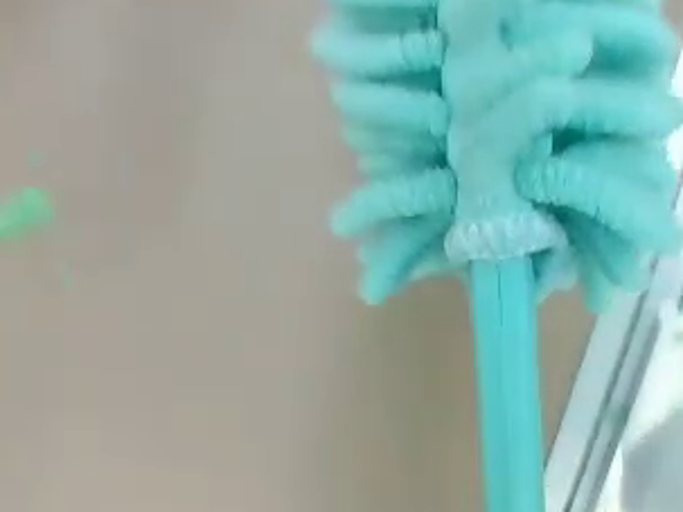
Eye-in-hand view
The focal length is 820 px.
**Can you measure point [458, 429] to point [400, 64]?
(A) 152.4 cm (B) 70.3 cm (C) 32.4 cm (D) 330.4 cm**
(C) 32.4 cm

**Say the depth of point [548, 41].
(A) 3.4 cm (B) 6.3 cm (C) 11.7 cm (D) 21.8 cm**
(C) 11.7 cm

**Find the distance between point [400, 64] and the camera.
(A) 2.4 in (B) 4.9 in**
(B) 4.9 in

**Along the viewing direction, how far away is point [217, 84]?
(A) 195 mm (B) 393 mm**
(B) 393 mm

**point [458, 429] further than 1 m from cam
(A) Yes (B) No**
(B) No

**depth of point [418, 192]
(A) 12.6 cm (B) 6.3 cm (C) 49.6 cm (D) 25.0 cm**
(A) 12.6 cm

